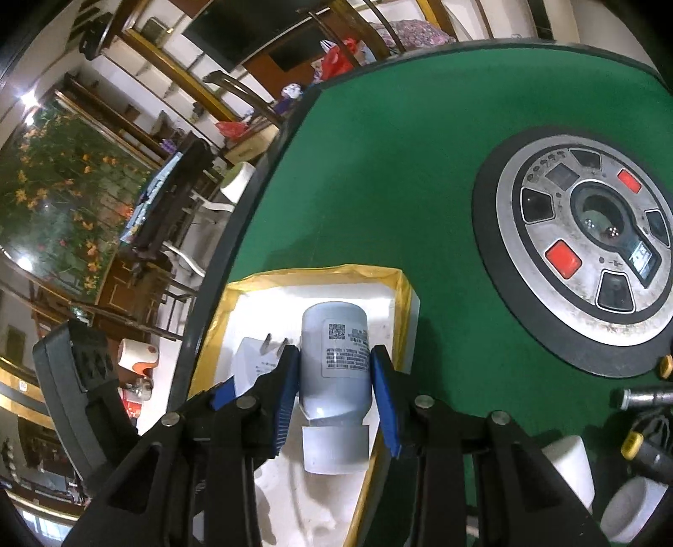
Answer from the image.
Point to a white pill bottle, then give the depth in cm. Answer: 337,361, 11 centimeters
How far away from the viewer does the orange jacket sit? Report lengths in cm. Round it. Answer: I can't spot any orange jacket.
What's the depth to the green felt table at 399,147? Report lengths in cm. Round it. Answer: ~25 centimeters
